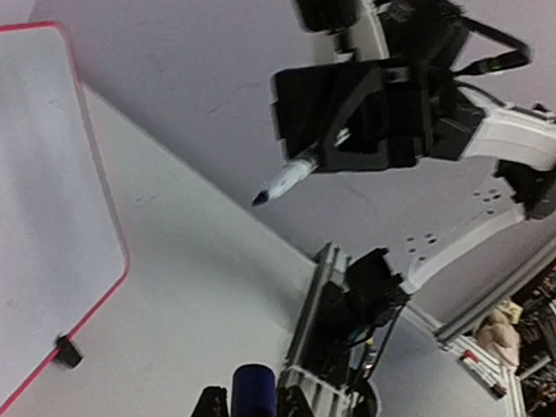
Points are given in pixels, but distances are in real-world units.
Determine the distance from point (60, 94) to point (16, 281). About 7.5 inches.
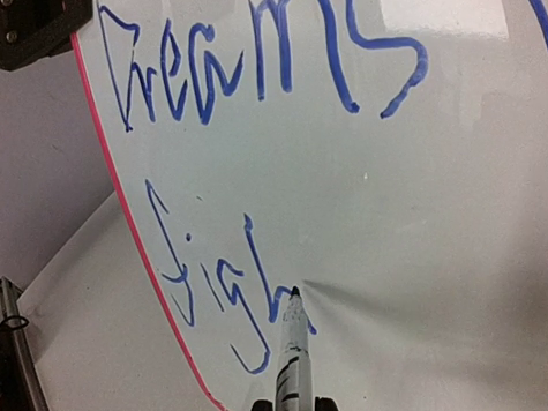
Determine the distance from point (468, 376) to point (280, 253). About 3.4 inches.
